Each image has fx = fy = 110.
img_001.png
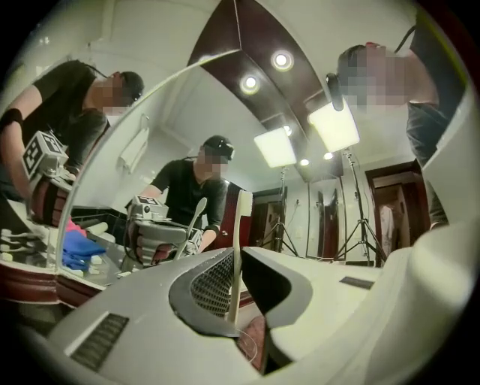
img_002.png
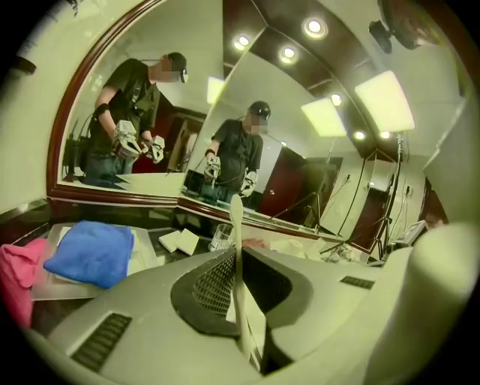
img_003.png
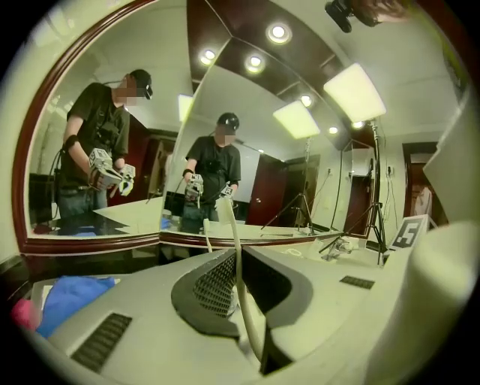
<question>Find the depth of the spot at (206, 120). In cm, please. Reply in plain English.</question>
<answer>The camera is 165.3 centimetres from the spot at (206, 120).</answer>
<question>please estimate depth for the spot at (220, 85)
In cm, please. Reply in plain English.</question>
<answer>Around 95.5 centimetres.</answer>
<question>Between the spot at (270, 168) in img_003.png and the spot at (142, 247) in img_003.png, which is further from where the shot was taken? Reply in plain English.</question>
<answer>The spot at (270, 168) in img_003.png, I'd say.</answer>
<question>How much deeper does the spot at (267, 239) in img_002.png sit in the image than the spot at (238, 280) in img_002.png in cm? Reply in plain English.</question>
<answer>41.1 centimetres, approximately.</answer>
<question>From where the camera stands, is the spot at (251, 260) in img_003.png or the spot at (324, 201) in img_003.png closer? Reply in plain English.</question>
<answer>The closer one is the spot at (251, 260) in img_003.png.</answer>
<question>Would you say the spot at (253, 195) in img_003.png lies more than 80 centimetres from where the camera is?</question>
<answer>Yes</answer>
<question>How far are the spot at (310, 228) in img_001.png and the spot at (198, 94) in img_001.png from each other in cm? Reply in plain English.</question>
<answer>It's about 207.5 centimetres.</answer>
